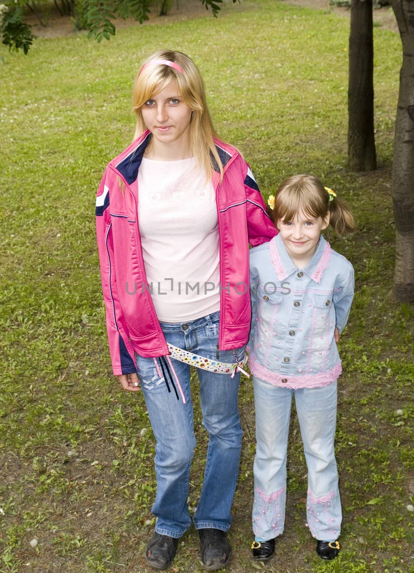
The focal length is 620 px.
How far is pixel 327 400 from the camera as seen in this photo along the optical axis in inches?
119

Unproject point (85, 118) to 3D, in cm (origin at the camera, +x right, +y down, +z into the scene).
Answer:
(-221, -305, 1123)

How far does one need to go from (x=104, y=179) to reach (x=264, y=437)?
1510mm

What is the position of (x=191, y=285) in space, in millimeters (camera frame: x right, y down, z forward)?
(-73, -2, 2809)

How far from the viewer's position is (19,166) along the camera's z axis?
30.6ft

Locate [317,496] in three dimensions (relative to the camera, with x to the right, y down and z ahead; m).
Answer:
(0.57, 1.09, 3.22)

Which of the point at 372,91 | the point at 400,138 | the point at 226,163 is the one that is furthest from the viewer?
the point at 372,91

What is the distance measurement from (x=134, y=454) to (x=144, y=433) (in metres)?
0.19

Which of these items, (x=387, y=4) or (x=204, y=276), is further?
(x=387, y=4)

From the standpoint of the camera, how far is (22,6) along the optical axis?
16.0ft

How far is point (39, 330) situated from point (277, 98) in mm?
7464

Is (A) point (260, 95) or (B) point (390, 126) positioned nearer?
(B) point (390, 126)

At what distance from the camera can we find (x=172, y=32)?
16.7 m

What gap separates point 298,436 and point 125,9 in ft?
10.4

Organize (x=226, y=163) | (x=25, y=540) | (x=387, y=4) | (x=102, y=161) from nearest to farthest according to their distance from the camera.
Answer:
(x=226, y=163) → (x=25, y=540) → (x=102, y=161) → (x=387, y=4)

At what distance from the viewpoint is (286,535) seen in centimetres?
349

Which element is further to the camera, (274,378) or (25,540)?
(25,540)

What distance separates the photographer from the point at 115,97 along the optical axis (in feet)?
40.3

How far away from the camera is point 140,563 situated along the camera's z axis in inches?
134

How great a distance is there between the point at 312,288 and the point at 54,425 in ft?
8.19

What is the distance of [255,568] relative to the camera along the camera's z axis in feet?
10.9

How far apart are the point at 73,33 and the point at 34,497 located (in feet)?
55.3

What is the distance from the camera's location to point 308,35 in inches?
598
